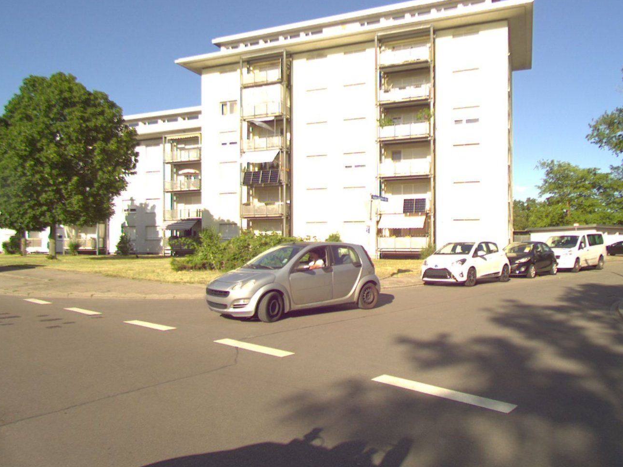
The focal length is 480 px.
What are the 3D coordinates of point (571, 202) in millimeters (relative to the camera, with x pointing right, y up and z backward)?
(33594, 3974, -60263)

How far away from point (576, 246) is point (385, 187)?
1808 cm

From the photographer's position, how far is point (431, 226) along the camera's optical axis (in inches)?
1374

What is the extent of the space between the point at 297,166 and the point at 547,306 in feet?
106

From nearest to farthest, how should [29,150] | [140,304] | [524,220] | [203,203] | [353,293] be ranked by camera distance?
[353,293] < [140,304] < [29,150] < [203,203] < [524,220]

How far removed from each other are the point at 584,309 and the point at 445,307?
3025 millimetres

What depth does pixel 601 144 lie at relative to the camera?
59.0 meters

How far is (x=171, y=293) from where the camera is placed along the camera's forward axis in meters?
13.2

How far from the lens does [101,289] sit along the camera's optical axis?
45.3 ft

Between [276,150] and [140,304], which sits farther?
[276,150]

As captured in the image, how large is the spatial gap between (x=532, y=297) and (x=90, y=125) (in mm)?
26819

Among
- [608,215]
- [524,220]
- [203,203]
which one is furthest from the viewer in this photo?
[524,220]

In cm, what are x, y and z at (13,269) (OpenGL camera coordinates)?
(-1313, -155, -2192)

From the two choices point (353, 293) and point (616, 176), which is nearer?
point (353, 293)

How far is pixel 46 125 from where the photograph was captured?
95.7 ft

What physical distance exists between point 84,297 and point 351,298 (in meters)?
7.15

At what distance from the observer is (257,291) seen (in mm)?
8563

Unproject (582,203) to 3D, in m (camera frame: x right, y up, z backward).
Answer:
(35.54, 3.84, -60.97)

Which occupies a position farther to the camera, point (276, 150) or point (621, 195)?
point (621, 195)

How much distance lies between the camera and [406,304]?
34.3 feet

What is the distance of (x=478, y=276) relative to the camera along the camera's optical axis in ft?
50.4

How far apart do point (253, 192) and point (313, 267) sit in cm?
3475

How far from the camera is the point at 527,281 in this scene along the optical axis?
658 inches
